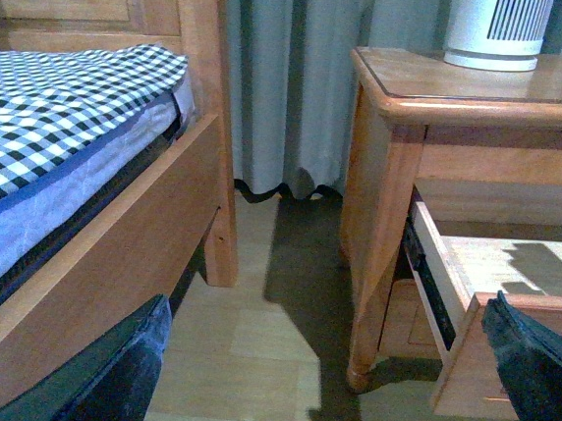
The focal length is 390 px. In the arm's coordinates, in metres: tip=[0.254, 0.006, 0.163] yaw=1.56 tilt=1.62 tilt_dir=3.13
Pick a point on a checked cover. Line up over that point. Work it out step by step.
Checked cover: pixel (55, 106)
Going straight down, the gripper lands: below the picture
Gap right in the picture ≈ -0.206 m
Gap up in the picture ≈ 0.260 m
Picture right, in the arm's axes = (cos(yaw), sin(yaw)) = (cos(1.56), sin(1.56)) = (0.011, 1.000)
Picture up, in the arm's axes = (-sin(yaw), cos(yaw)) = (-1.000, 0.011)
Move = gap right * picture right + gap up * picture up = -0.206 * (0.011, 1.000) + 0.260 * (-1.000, 0.011) = (-0.262, -0.203) m
Target = tip + move = (0.254, 0.006) + (-0.262, -0.203) = (-0.008, -0.197) m
Length of the move = sqrt((-0.262)^2 + (-0.203)^2) = 0.331 m
Lined up to begin with (within 0.02 m)? 0.331 >= 0.02, so no
